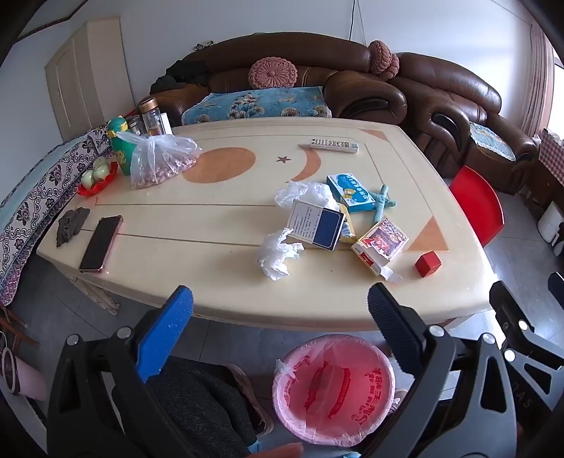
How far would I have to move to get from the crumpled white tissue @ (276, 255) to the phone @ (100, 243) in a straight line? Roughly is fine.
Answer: 16 inches.
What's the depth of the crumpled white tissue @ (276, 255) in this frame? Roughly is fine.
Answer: 11 inches.
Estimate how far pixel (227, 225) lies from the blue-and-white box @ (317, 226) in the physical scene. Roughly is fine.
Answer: 7 inches.
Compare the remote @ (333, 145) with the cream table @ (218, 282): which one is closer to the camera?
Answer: The cream table.
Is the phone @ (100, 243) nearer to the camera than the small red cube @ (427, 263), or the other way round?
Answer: The small red cube.
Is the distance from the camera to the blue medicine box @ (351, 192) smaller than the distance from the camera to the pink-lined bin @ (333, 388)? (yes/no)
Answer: Yes.
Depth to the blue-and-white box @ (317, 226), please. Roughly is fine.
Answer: 13 inches.
